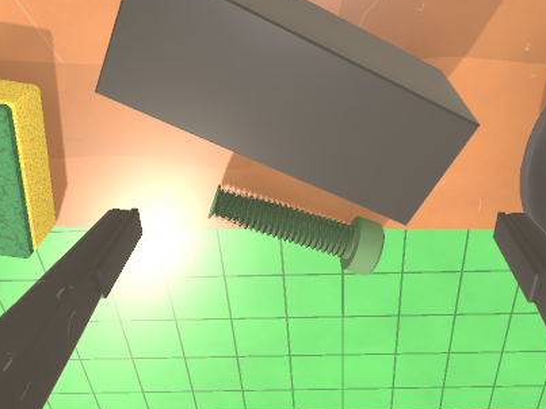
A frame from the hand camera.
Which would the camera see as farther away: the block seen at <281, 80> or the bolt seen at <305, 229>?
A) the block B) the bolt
B
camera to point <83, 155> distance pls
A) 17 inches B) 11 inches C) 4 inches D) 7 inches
B
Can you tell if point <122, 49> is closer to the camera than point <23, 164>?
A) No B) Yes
B
